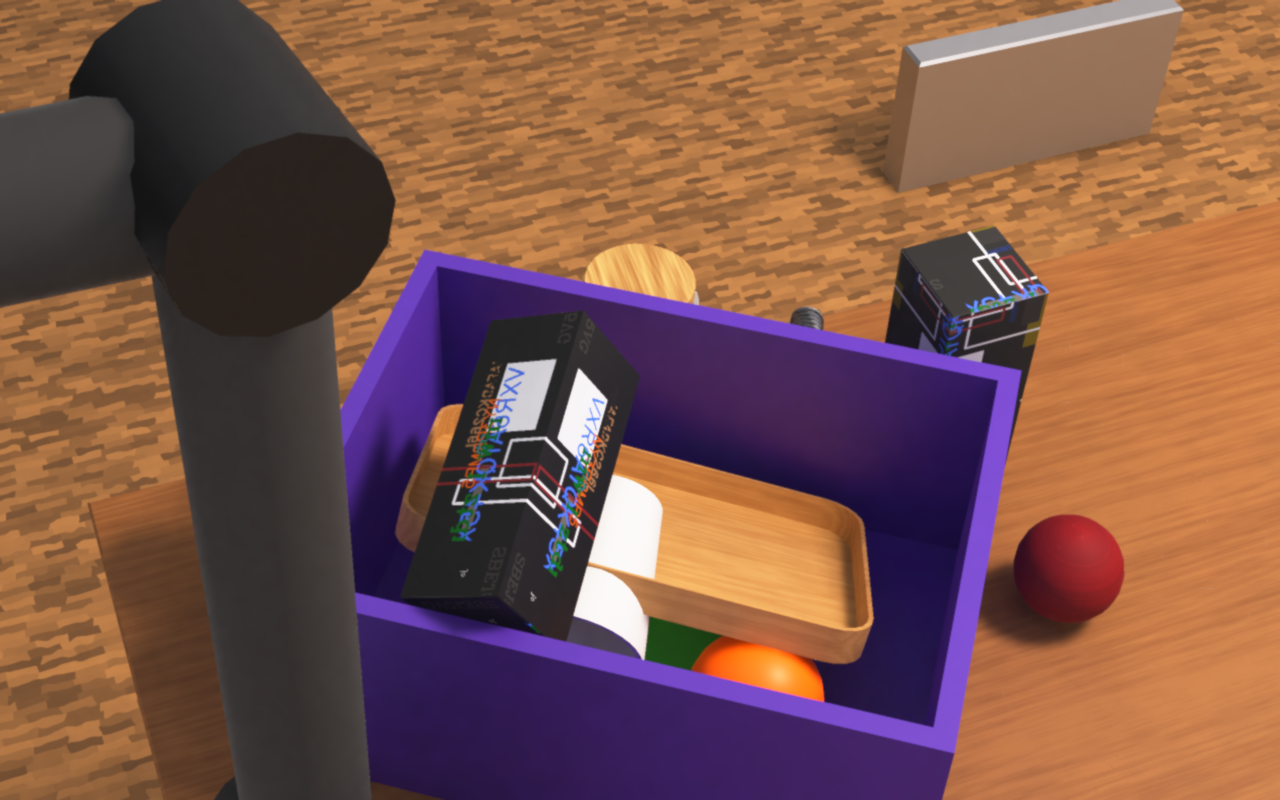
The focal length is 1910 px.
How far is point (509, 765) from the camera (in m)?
1.131
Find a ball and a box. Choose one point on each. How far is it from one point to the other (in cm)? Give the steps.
Ball: at (1068, 568), depth ≈ 124.1 cm
Box: at (525, 476), depth ≈ 107.4 cm
Gap across the image ≈ 34.9 cm
Depth gap = 124.1 - 107.4 = 16.7 cm
Distance = √(gap across the image² + depth gap²) = √(34.9² + 16.7²) = 38.7 cm
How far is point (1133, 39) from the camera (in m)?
2.565
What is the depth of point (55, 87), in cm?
270.6
